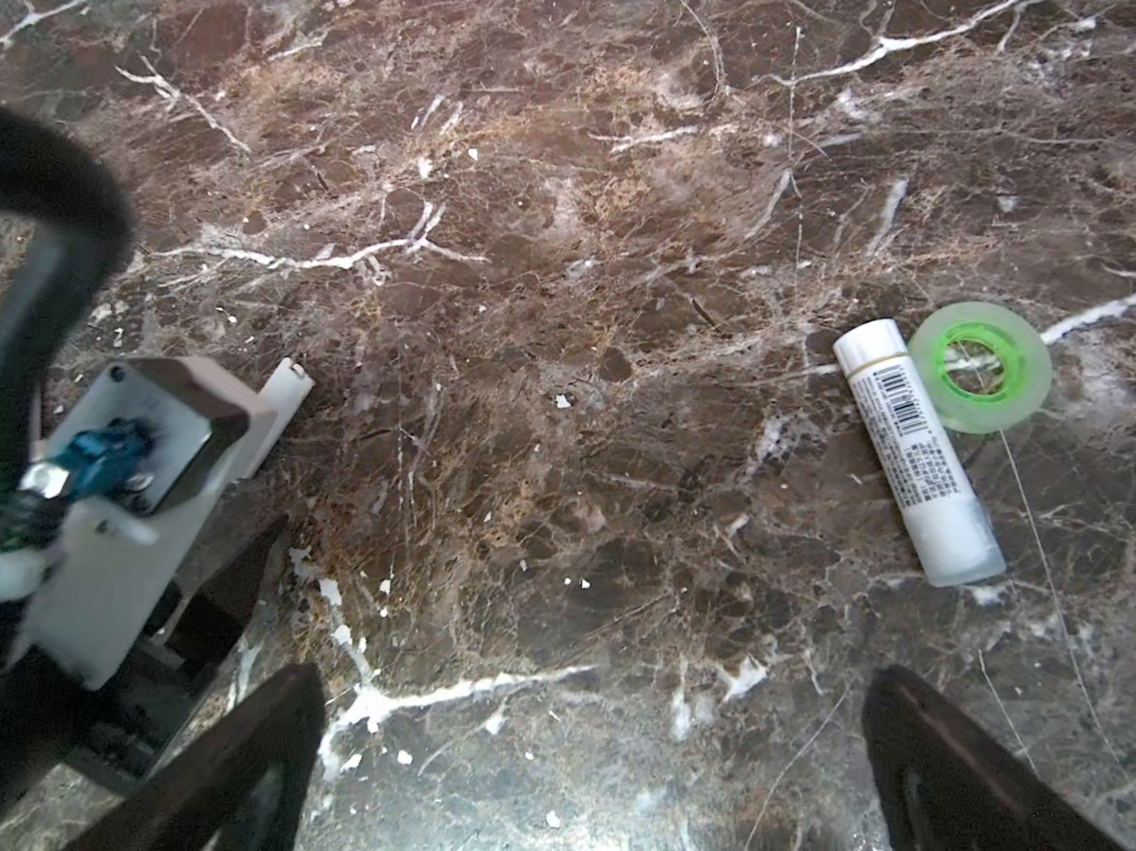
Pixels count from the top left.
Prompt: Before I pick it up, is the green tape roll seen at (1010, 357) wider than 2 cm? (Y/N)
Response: Y

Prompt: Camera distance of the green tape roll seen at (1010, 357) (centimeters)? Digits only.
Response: 21.9

